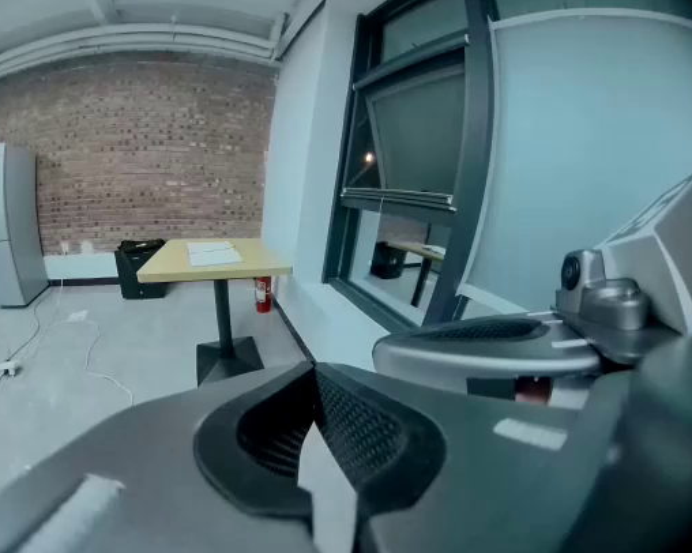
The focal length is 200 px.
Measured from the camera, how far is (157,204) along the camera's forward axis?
667.9cm

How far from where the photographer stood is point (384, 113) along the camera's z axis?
204.69 inches

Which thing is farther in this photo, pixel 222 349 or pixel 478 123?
pixel 222 349

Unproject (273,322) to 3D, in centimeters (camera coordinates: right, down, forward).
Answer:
(-274.3, 177.2, 743.7)

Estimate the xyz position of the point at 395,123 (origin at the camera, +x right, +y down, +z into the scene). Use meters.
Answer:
(1.536, -4.354, 5.029)

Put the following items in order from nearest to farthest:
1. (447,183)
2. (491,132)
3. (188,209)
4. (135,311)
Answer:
1. (491,132)
2. (447,183)
3. (135,311)
4. (188,209)

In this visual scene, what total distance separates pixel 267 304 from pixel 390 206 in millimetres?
5872

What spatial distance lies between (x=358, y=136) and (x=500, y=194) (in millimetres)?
4614

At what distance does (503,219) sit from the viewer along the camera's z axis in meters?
2.963

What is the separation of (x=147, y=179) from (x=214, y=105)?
4596 mm

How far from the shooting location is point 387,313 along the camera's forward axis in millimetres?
4965

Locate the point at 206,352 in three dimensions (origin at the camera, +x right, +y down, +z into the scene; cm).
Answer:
(-398.5, 227.5, 500.2)

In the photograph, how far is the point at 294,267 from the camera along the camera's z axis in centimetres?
652.6

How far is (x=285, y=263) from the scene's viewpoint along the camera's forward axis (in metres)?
3.875

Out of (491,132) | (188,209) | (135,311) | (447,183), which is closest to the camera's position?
(491,132)

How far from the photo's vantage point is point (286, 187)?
676.8 cm

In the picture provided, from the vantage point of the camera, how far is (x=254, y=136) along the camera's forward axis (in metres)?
8.043

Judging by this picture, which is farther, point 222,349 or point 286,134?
point 286,134

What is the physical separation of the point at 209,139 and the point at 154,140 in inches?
99.98

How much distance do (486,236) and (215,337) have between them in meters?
7.731

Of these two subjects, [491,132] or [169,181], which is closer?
[491,132]

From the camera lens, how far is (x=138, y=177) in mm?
5769

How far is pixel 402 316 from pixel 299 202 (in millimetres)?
4446
